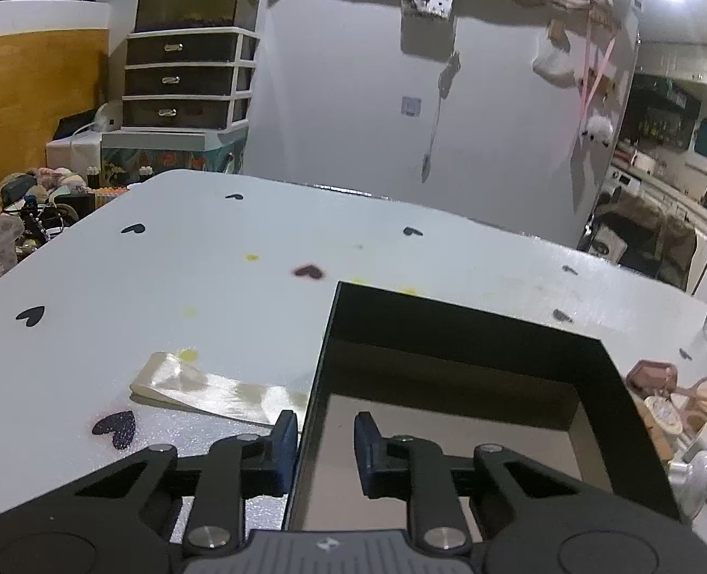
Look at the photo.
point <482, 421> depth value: 26.0 centimetres
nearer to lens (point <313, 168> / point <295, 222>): point <295, 222>
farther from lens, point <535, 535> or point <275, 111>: point <275, 111>
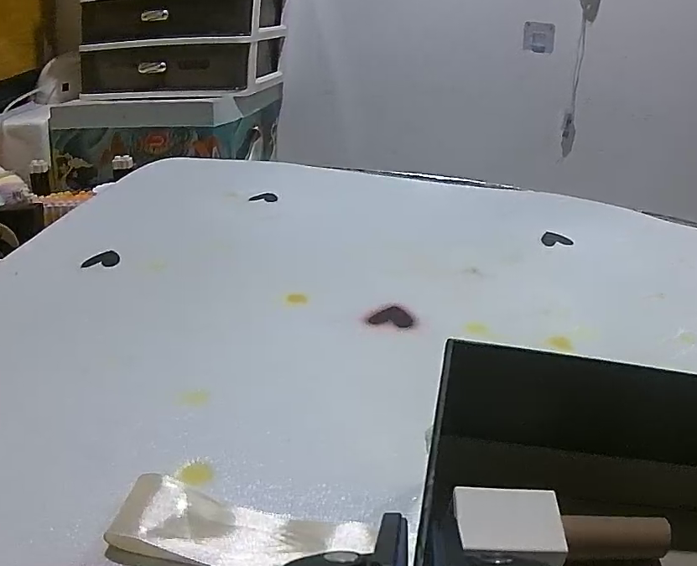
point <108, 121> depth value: 98.1 centimetres
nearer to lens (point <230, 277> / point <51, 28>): point <230, 277>
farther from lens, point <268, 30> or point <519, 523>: point <268, 30>
